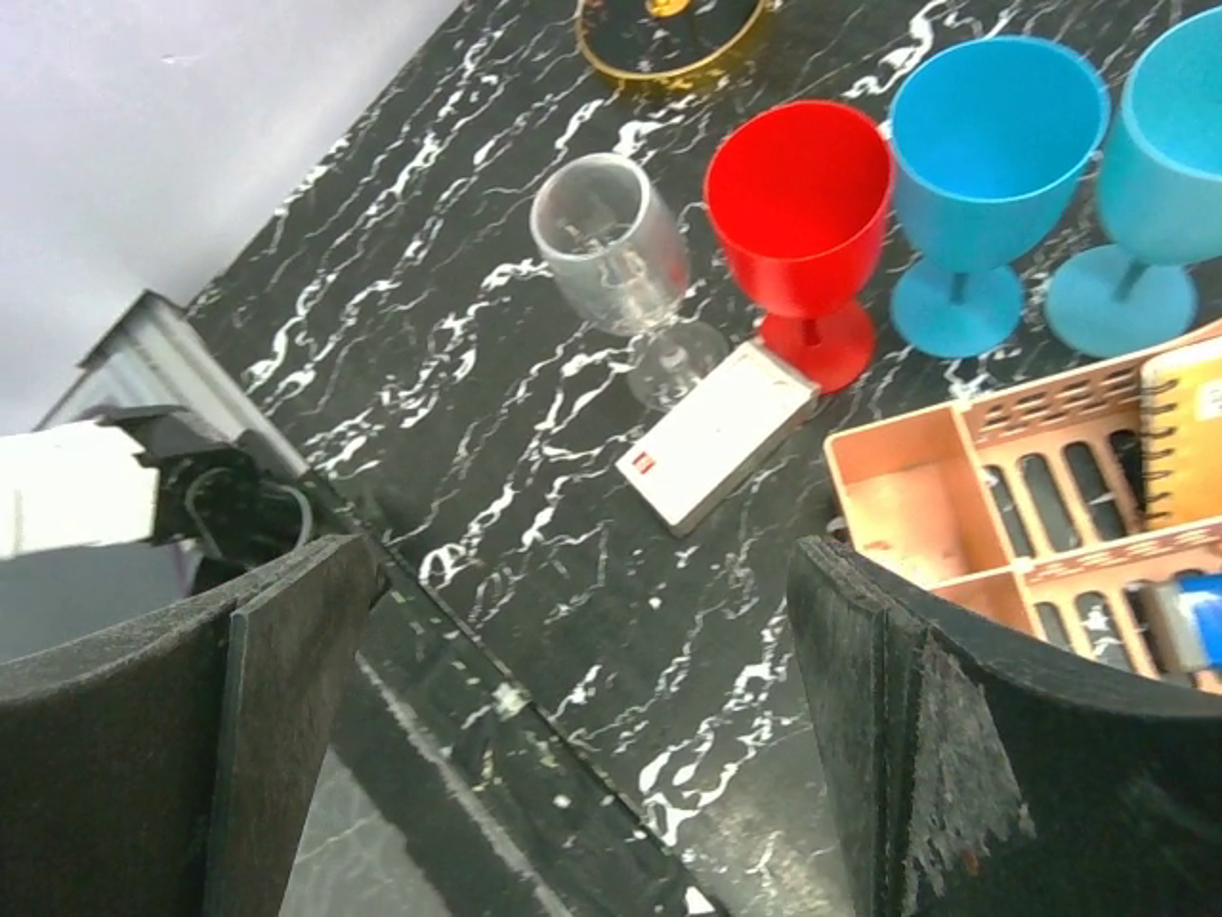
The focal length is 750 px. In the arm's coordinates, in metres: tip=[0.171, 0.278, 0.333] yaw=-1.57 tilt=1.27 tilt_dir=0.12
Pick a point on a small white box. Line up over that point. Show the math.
Small white box: pixel (753, 400)
Spot straight below the gripper: (776, 679)
Error right in the image ~ 0.005 m (measured in the arm's xy plane; from this camera angle, the point appears left of the landing spot)
Error up in the image ~ 0.157 m
Image right, in the arm's axes = (cos(yaw), sin(yaw)) = (cos(-1.57), sin(-1.57)) = (0.001, -1.000)
Image up, in the arm's axes = (-sin(yaw), cos(yaw)) = (1.000, 0.001)
Move = error right * image right + error up * image up = 0.005 * (0.001, -1.000) + 0.157 * (1.000, 0.001) = (0.157, -0.005) m
Goal = tip + move = (0.171, 0.278) + (0.157, -0.005) = (0.328, 0.273) m
Distance to move = sqrt(0.157**2 + (-0.005)**2) = 0.157 m
Lined up before the move (within 0.02 m)? 0.157 >= 0.02, so no
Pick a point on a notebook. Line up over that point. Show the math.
Notebook: pixel (1180, 381)
Spot straight below the gripper: (776, 679)
Error right in the image ~ 0.202 m
Error up in the image ~ 0.115 m
Image right, in the arm's axes = (cos(yaw), sin(yaw)) = (cos(-1.57), sin(-1.57)) = (0.001, -1.000)
Image up, in the arm's axes = (-sin(yaw), cos(yaw)) = (1.000, 0.001)
Move = error right * image right + error up * image up = 0.202 * (0.001, -1.000) + 0.115 * (1.000, 0.001) = (0.115, -0.202) m
Goal = tip + move = (0.171, 0.278) + (0.115, -0.202) = (0.286, 0.076) m
Distance to move = sqrt(0.115**2 + (-0.202)**2) = 0.232 m
Lined up before the move (within 0.02 m)? 0.232 >= 0.02, so no
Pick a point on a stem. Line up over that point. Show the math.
Stem: pixel (1131, 281)
Spot straight below the gripper: (776, 679)
Error right in the image ~ 0.215 m
Error up in the image ~ 0.200 m
Image right, in the arm's axes = (cos(yaw), sin(yaw)) = (cos(-1.57), sin(-1.57)) = (0.001, -1.000)
Image up, in the arm's axes = (-sin(yaw), cos(yaw)) = (1.000, 0.001)
Move = error right * image right + error up * image up = 0.215 * (0.001, -1.000) + 0.200 * (1.000, 0.001) = (0.200, -0.215) m
Goal = tip + move = (0.171, 0.278) + (0.200, -0.215) = (0.371, 0.063) m
Distance to move = sqrt(0.200**2 + (-0.215)**2) = 0.294 m
Lined up before the move (within 0.02 m)? 0.294 >= 0.02, so no
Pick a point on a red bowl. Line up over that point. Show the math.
Red bowl: pixel (799, 180)
Spot straight below the gripper: (776, 679)
Error right in the image ~ 0.048 m
Error up in the image ~ 0.231 m
Image right, in the arm's axes = (cos(yaw), sin(yaw)) = (cos(-1.57), sin(-1.57)) = (0.001, -1.000)
Image up, in the arm's axes = (-sin(yaw), cos(yaw)) = (1.000, 0.001)
Move = error right * image right + error up * image up = 0.048 * (0.001, -1.000) + 0.231 * (1.000, 0.001) = (0.231, -0.048) m
Goal = tip + move = (0.171, 0.278) + (0.231, -0.048) = (0.402, 0.230) m
Distance to move = sqrt(0.231**2 + (-0.048)**2) = 0.236 m
Lined up before the move (within 0.02 m)? 0.236 >= 0.02, so no
